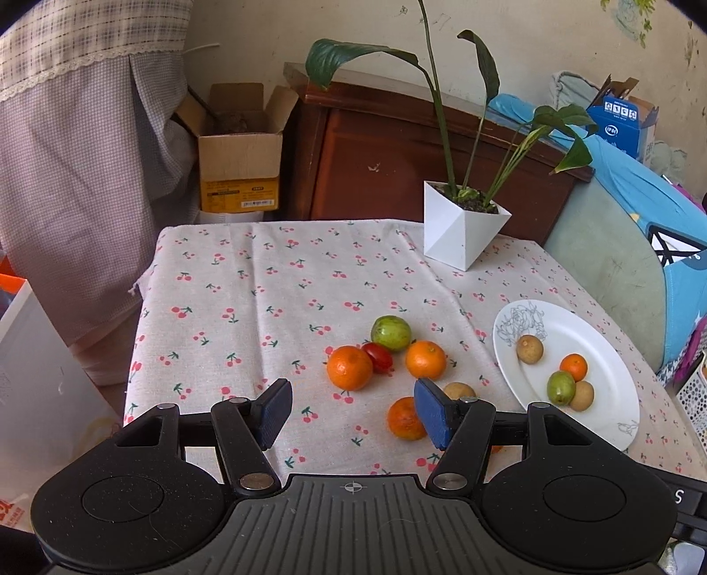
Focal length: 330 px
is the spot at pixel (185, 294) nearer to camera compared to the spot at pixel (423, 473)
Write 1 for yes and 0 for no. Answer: 0
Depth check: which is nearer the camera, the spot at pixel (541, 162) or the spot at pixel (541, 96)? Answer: The spot at pixel (541, 162).
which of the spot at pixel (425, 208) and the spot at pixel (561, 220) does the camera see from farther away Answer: The spot at pixel (561, 220).
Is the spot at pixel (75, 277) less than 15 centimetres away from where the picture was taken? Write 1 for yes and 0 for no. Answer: 0
